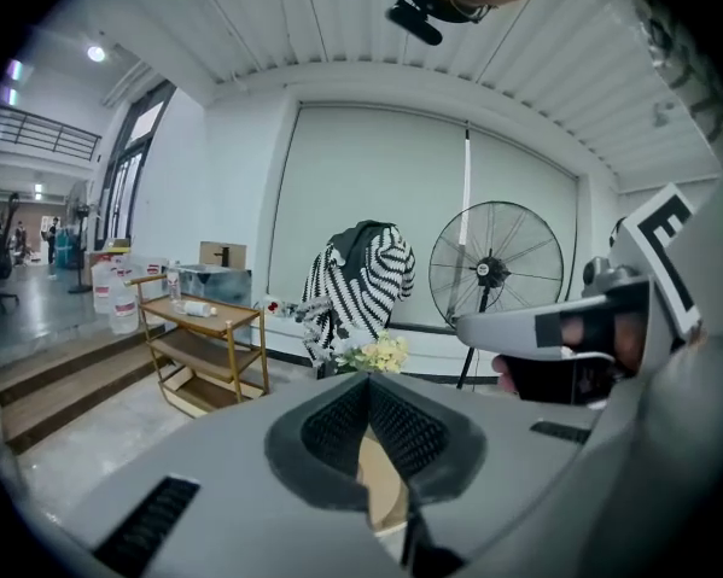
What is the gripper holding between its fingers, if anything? Nothing clearly visible
Let me know the depth of the black-and-white striped garment @ x=366, y=279. The black-and-white striped garment @ x=366, y=279 has a depth from the camera of 3 feet.
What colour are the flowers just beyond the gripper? Pale yellow
the depth at point x=437, y=378? The depth of point x=437, y=378 is 5 feet.
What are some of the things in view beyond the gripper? A trolley, bottles, a large fan, flowers, a striped garment and steps
